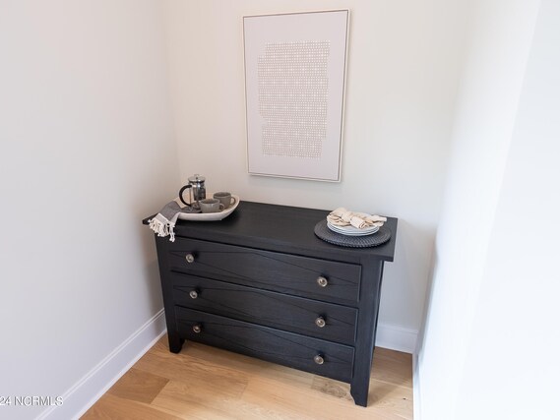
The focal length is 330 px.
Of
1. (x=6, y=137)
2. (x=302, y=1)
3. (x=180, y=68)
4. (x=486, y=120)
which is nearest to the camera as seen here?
(x=486, y=120)

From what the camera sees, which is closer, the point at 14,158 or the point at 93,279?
the point at 14,158

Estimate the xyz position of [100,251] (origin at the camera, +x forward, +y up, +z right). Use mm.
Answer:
(1526, -186, -803)

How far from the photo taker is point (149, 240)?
183 cm

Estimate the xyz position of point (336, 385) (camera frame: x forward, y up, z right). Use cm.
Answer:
(161, -85, 27)

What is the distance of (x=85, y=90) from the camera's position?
1.38 meters

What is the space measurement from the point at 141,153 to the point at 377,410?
1652mm

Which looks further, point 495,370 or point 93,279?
point 93,279

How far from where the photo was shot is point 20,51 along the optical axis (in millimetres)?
1137

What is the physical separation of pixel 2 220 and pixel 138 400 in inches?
38.2

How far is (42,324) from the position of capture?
4.24 feet

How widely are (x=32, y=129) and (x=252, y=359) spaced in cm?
142

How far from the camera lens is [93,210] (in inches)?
57.7

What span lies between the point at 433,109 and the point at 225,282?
3.98 ft

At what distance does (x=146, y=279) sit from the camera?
1829 mm

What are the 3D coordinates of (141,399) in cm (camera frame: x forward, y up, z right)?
(155, -87, -63)

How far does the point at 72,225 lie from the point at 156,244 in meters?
0.37

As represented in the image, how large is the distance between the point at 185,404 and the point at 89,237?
2.82 ft

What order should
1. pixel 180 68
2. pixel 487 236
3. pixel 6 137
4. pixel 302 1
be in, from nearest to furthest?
pixel 487 236
pixel 6 137
pixel 302 1
pixel 180 68

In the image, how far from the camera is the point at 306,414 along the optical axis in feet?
4.79

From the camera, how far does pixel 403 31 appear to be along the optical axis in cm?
139

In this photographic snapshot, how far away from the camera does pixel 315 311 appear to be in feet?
4.69

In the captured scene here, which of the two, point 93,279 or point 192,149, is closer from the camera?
point 93,279
